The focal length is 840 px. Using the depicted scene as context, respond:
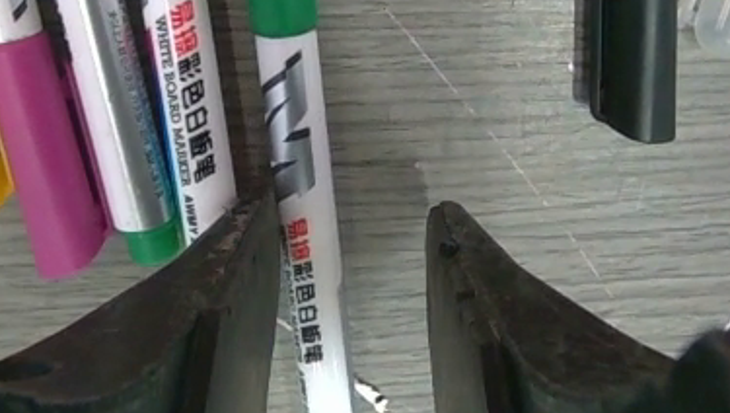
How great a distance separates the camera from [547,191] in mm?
161

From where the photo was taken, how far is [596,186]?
0.161 meters

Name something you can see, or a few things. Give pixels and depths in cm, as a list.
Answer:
- green-capped pen [300,150]: 13.9 cm

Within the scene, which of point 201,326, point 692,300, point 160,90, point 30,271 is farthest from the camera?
point 692,300

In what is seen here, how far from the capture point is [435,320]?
123mm

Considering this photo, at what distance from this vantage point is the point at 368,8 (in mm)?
140

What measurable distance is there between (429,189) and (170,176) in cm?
4.7

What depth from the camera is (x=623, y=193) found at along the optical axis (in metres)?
0.163

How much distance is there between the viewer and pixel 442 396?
0.377 feet

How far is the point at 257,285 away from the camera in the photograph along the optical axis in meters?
0.120

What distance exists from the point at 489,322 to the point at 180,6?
0.071 metres

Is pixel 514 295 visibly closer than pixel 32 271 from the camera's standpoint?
Yes

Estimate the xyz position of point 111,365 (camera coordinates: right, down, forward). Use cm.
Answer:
(-2.2, 1.4, 7.6)

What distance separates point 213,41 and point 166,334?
0.068 metres

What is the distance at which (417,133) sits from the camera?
5.97 inches

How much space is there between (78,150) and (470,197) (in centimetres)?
7.0

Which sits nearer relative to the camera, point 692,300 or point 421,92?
point 421,92

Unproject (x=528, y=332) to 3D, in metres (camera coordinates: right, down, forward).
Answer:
(0.016, 0.012, 0.087)
